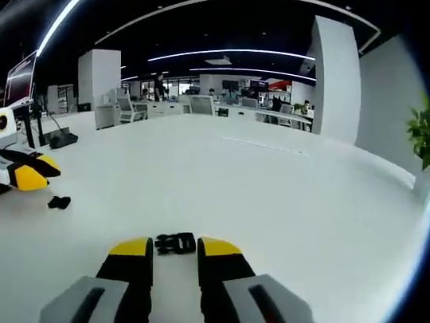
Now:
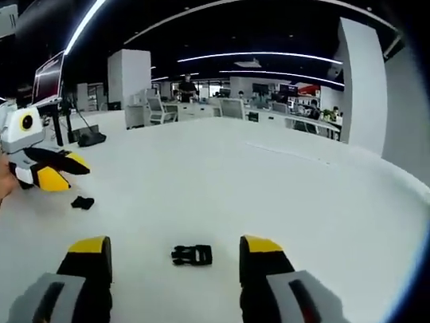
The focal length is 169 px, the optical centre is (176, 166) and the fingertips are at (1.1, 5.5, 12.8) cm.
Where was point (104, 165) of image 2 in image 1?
[77, 165]
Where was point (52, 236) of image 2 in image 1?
[32, 237]
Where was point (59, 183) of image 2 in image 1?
[37, 180]
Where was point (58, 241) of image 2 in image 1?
[39, 241]
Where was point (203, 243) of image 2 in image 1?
[185, 231]
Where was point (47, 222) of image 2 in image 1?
[25, 223]
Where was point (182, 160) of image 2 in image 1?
[155, 156]
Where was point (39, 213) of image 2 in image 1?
[16, 216]
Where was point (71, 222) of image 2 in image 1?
[49, 222]
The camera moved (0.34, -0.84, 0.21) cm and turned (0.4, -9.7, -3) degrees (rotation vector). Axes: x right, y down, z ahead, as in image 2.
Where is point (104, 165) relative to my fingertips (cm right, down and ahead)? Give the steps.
Same point in image 1: (77, 165)
Lens distortion: too large to triangulate
Estimated depth ≈ 32.5 cm
Right of the camera ≈ -14.7 cm
Down from the camera ≈ -0.3 cm
Offset = (right, down, depth) - fingertips = (-14.7, -0.3, 32.5) - (1.1, 5.5, 12.8) = (-15.8, -5.8, 19.7) cm
Would closing now pinch that exact spot? no
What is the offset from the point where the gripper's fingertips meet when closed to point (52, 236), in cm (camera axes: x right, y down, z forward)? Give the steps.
Same point in image 1: (32, 237)
Lens distortion: too large to triangulate
Estimated depth ≈ 13.9 cm
Right of the camera ≈ -13.8 cm
Down from the camera ≈ 7.8 cm
Offset = (right, down, depth) - fingertips = (-13.8, 7.8, 13.9) - (1.1, 5.5, 12.8) = (-14.9, 2.3, 1.1) cm
Would closing now pinch that exact spot? no
